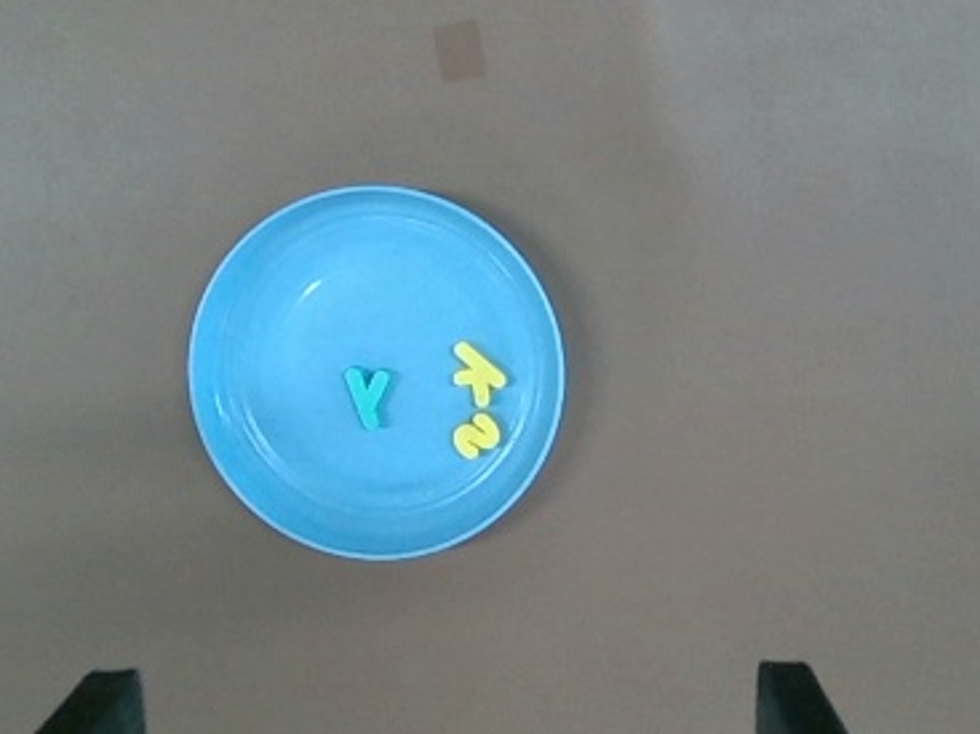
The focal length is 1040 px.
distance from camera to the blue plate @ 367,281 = 56 cm.
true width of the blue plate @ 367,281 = 20 cm.
